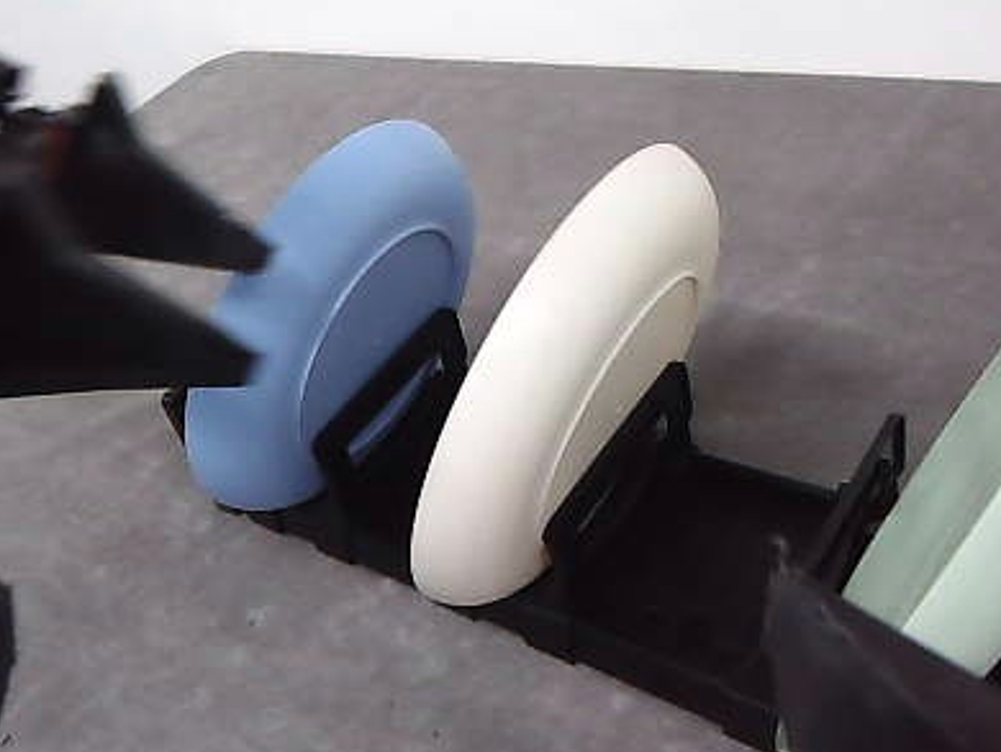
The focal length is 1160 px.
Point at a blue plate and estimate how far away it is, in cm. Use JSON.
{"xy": [365, 234], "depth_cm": 48.2}
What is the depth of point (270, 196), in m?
0.883
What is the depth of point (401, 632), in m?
0.516
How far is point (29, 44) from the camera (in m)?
1.349
